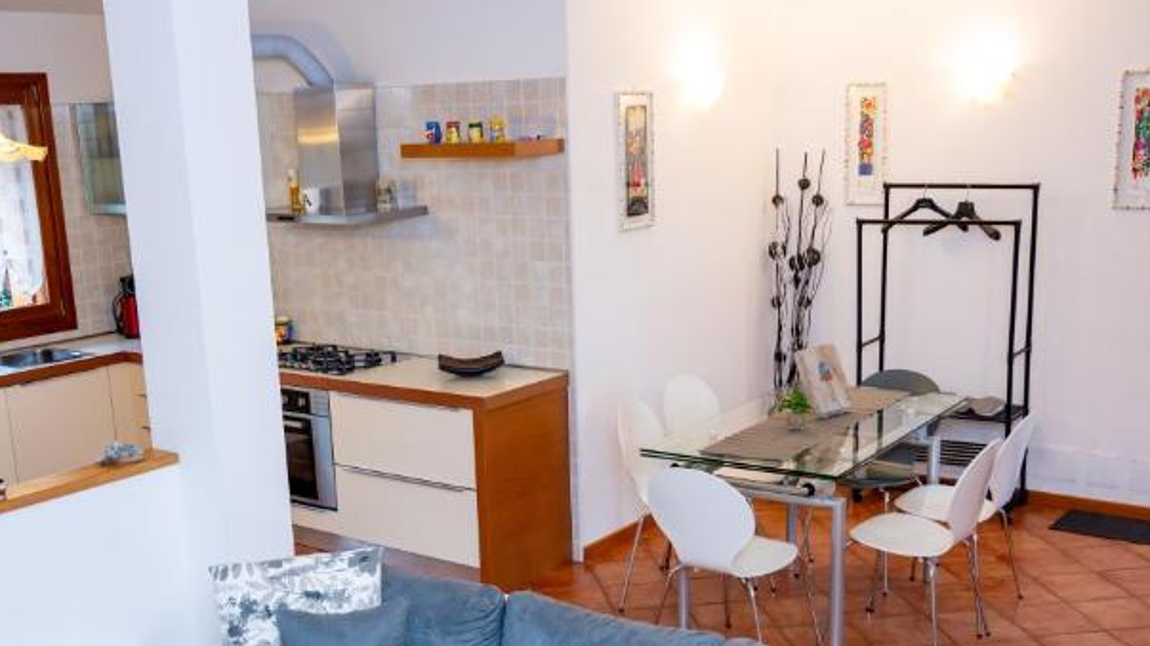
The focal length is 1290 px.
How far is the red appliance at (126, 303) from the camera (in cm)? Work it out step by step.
Edges: (122, 276), (128, 339)
Physical size ≈ 35.3 cm
Size in pixels = √((128 - 122)² + (339 - 276)²) = 63 px
Depth = focal length × physical size / size in pixels = 1290 × 35.3 / 63 = 722.8 cm
